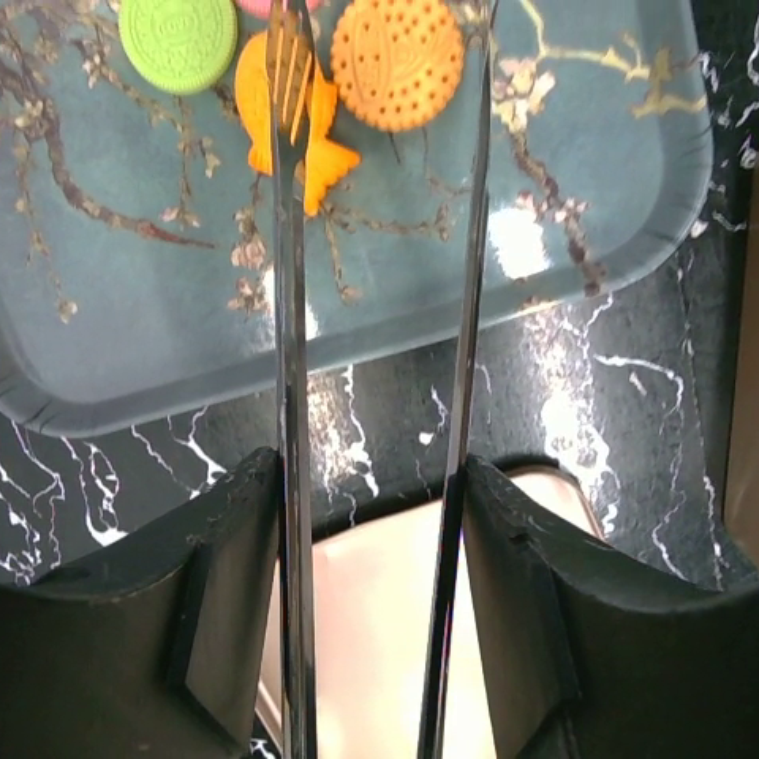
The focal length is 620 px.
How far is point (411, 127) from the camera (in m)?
0.226
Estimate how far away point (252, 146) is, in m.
0.235
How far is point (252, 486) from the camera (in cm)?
11.5
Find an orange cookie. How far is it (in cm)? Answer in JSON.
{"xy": [397, 48], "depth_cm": 21.5}
